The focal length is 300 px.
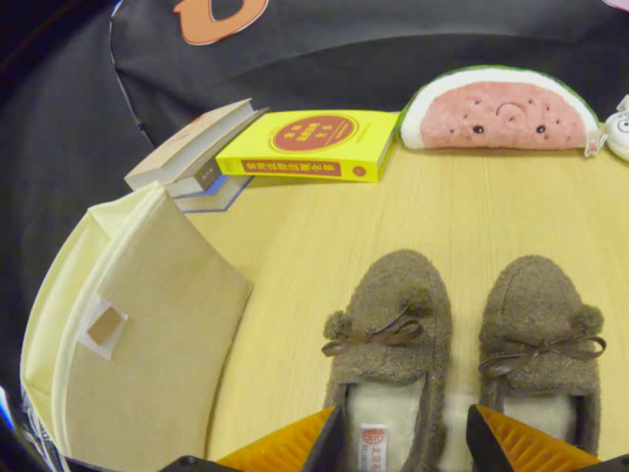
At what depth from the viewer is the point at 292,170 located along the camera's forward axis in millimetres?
433

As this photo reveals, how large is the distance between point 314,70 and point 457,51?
0.341m

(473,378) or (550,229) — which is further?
(550,229)

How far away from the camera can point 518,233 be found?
262 mm

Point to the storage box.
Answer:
(136, 344)

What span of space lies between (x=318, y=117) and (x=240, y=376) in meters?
0.468

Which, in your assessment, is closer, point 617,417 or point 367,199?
point 617,417

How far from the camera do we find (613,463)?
27mm

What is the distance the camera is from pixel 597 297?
0.176m

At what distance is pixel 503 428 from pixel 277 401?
0.182m

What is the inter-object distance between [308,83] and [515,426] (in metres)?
0.823

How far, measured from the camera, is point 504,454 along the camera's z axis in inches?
2.41

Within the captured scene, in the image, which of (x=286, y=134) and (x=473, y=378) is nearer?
(x=473, y=378)

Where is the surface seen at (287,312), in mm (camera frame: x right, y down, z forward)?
(-28, 80, 279)

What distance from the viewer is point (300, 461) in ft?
0.260

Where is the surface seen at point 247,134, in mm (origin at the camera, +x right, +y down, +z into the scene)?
(-136, -210, 517)

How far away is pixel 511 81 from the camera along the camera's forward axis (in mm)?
306

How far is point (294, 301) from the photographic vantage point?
286mm
